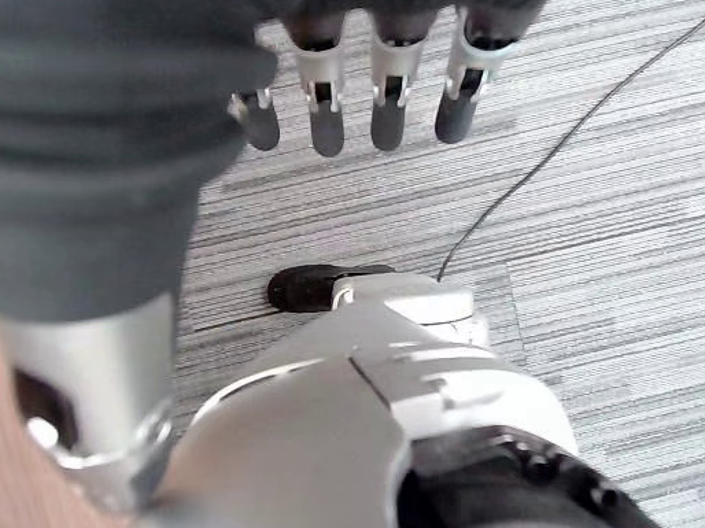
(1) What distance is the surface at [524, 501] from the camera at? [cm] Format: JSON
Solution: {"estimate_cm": 9.6}
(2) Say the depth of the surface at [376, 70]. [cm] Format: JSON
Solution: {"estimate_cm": 16.6}
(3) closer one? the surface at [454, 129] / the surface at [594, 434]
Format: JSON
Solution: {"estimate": "surface at [454, 129]"}
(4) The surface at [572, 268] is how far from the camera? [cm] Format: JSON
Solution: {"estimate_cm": 62.1}
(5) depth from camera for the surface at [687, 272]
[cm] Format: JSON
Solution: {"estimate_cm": 63.5}
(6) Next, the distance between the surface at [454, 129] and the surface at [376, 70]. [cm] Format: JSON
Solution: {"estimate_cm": 4.2}
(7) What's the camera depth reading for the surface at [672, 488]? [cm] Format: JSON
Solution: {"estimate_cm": 65.5}
